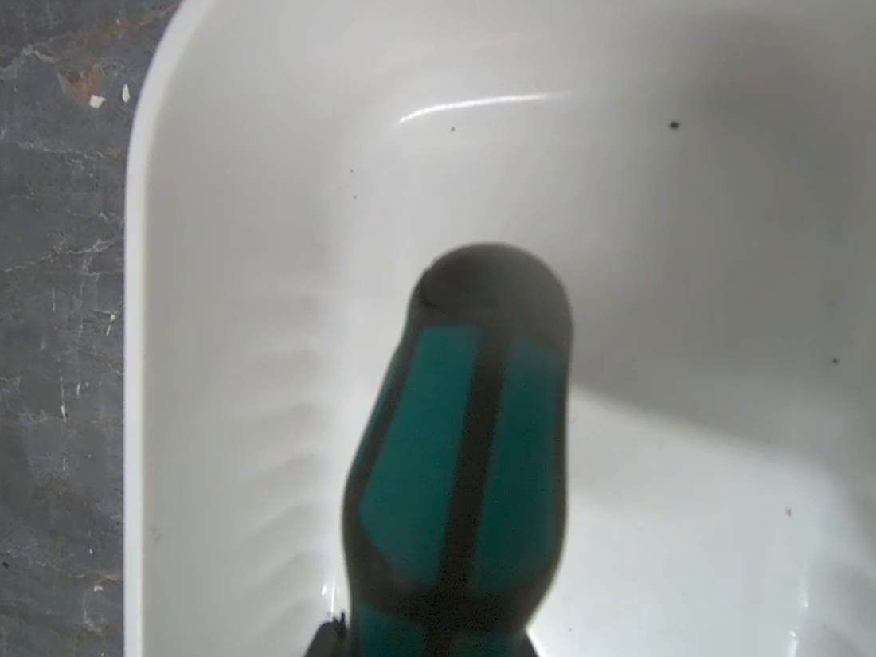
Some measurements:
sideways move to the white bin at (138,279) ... left 2.4 in
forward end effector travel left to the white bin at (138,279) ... 1.5 in
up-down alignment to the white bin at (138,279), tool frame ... up 2.0 in
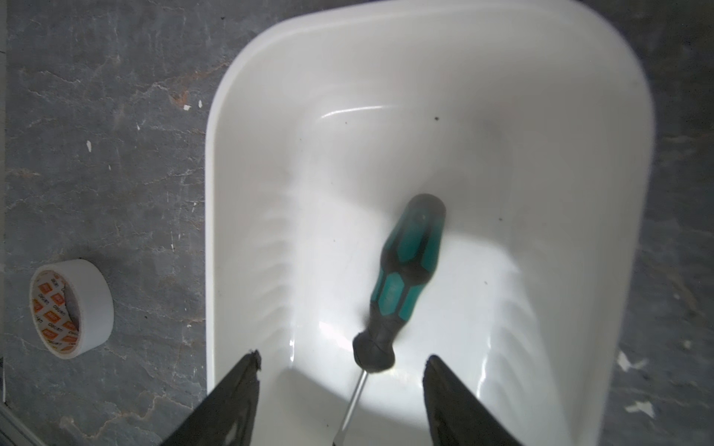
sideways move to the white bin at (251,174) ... left 2.1 in
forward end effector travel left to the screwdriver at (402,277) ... 1.7 in
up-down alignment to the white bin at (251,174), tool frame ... up 2.0 in
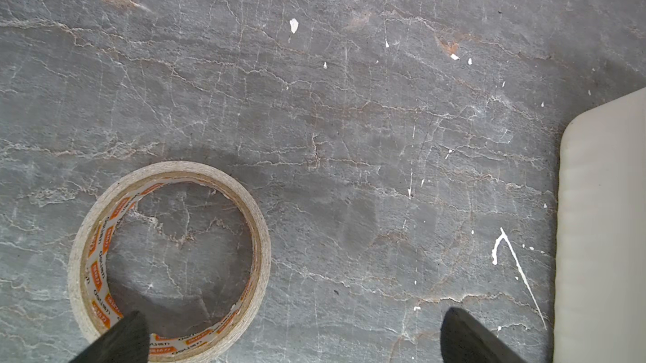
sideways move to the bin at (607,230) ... right 7.7 in
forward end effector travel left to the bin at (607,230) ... 3.5 in
